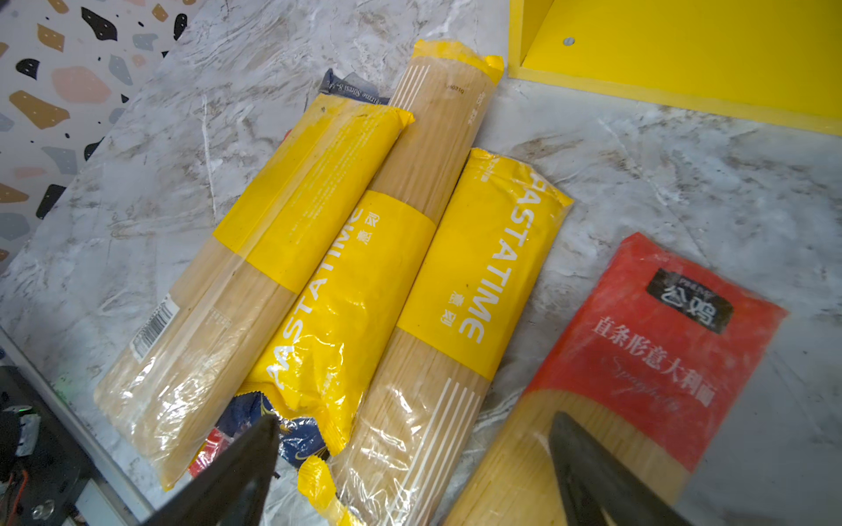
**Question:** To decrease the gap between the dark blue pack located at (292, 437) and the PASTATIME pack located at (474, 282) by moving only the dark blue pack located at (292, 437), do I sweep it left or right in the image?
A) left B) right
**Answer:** B) right

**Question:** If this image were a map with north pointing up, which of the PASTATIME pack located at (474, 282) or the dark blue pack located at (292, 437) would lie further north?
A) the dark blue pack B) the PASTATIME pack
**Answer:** B) the PASTATIME pack

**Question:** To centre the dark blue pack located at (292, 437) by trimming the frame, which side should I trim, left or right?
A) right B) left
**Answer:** A) right

